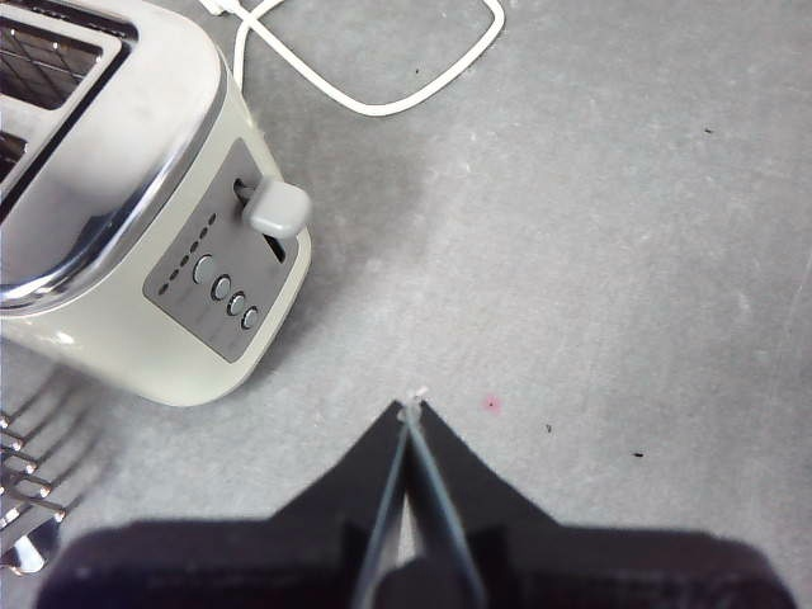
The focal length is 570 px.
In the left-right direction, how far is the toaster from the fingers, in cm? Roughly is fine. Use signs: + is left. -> 10
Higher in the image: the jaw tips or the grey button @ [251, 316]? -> the grey button @ [251, 316]
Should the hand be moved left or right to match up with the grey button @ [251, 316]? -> left
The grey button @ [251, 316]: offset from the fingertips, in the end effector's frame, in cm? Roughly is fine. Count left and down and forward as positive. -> [9, 5, 18]
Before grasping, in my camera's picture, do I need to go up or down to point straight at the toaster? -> up
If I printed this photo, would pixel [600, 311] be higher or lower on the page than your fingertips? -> higher
